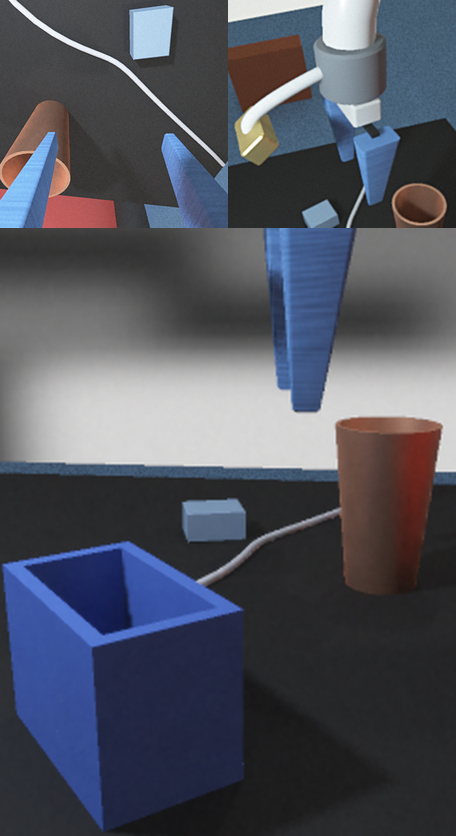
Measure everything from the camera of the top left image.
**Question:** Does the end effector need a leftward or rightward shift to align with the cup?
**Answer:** left

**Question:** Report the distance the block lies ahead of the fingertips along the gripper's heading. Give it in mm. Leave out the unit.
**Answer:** 93

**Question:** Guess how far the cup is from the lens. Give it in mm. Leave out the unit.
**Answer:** 189

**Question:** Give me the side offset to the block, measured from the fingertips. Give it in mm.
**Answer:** right: 41

